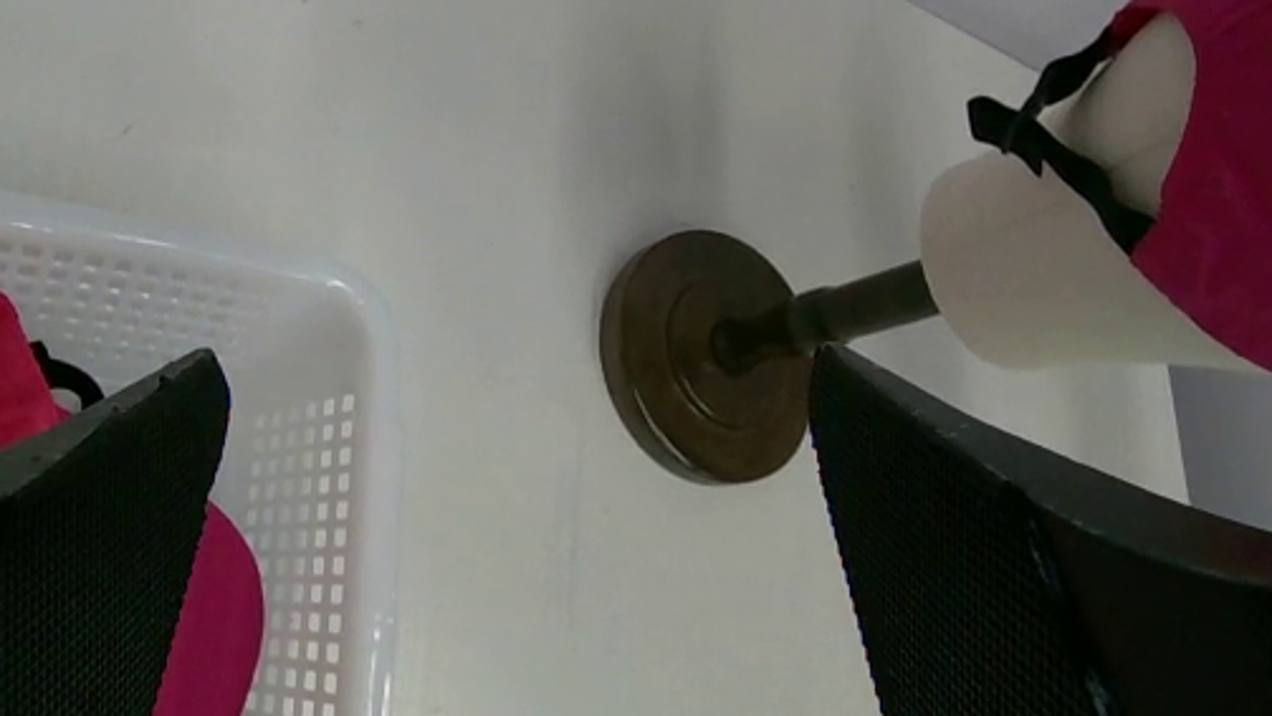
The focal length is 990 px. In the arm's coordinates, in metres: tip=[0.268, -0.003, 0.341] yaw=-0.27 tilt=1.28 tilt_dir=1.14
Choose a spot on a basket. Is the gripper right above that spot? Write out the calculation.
Basket: pixel (120, 294)
Going straight down, the gripper lands at: (149, 534)
Gap right in the picture ~ -0.032 m
Gap up in the picture ~ 0.082 m
Picture right, in the arm's axes = (cos(yaw), sin(yaw)) = (cos(-0.27), sin(-0.27)) = (0.964, -0.267)
Picture up, in the arm's axes = (-sin(yaw), cos(yaw)) = (0.267, 0.964)
Move = gap right * picture right + gap up * picture up = -0.032 * (0.964, -0.267) + 0.082 * (0.267, 0.964) = (-0.009, 0.088) m
Target = tip + move = (0.268, -0.003) + (-0.009, 0.088) = (0.259, 0.085) m
Length of the move = sqrt((-0.009)**2 + 0.088**2) = 0.088 m
Lined up (within 0.02 m)? 0.088 >= 0.02, so no
